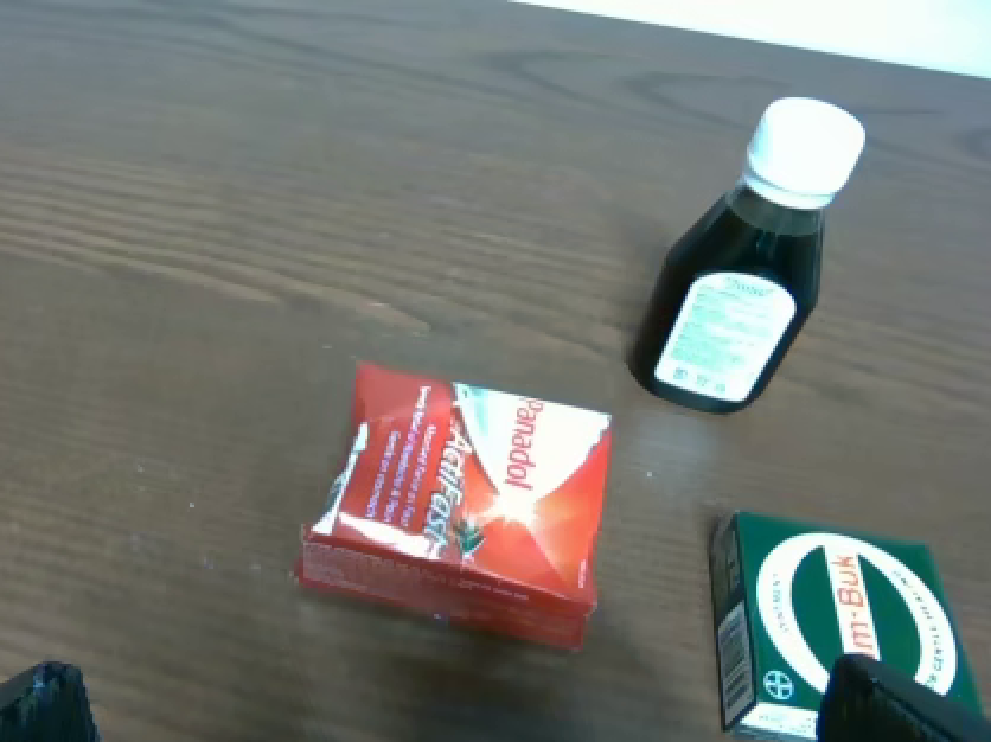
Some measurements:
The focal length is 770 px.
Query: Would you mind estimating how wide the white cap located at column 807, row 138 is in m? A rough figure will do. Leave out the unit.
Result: 0.03
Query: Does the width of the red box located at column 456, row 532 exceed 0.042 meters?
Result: yes
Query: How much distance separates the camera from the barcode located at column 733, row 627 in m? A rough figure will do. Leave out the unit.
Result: 0.22
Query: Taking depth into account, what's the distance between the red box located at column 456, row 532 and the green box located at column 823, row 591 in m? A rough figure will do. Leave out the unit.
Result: 0.11
